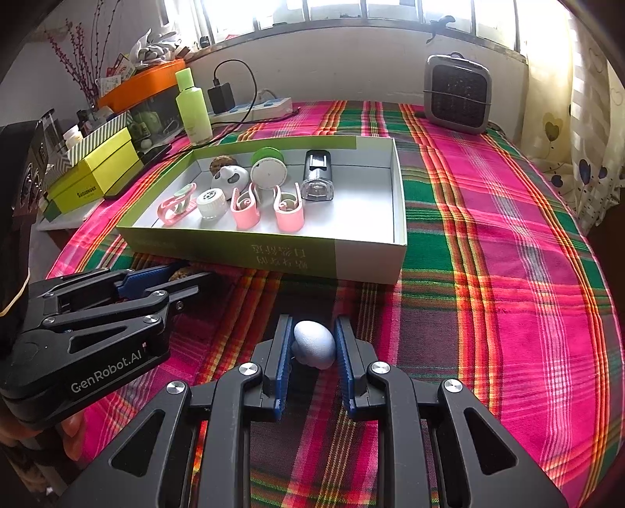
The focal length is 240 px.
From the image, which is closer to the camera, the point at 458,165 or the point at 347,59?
the point at 458,165

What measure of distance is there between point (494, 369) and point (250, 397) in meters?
0.126

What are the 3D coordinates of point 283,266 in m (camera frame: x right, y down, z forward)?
(-0.017, 0.002, 0.149)

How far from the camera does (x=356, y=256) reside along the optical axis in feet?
0.417

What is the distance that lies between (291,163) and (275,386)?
0.228 m

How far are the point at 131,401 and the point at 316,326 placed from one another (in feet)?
0.448

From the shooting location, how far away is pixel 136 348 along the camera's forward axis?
6.7 cm

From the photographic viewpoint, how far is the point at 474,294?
12.7cm

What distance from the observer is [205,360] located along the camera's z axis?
124 millimetres

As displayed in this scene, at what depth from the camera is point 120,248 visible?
0.684 feet

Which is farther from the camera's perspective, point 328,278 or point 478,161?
point 478,161

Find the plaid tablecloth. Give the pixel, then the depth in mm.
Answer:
(508, 274), 130 mm

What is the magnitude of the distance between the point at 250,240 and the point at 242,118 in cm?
40.1

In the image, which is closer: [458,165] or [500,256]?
[500,256]

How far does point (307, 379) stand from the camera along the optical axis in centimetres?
11.3

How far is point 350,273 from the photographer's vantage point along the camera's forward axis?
139 mm

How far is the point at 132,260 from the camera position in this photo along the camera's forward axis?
7.51 inches

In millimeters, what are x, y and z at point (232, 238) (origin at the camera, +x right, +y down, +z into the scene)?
(-47, -14, 138)
